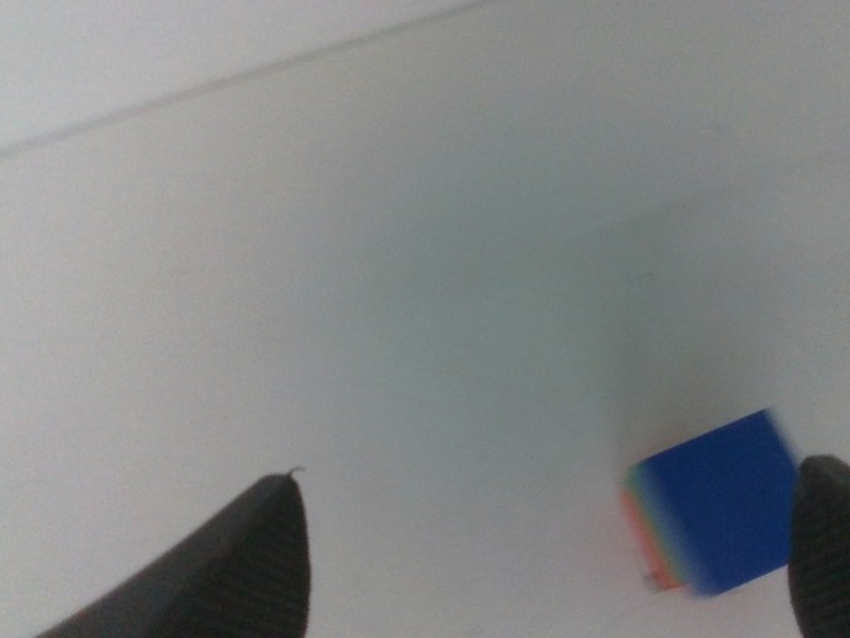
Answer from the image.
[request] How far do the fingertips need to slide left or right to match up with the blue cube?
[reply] Estimate: 6.4cm to the right.
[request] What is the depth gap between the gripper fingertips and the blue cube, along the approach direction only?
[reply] Around 13.0cm to go.
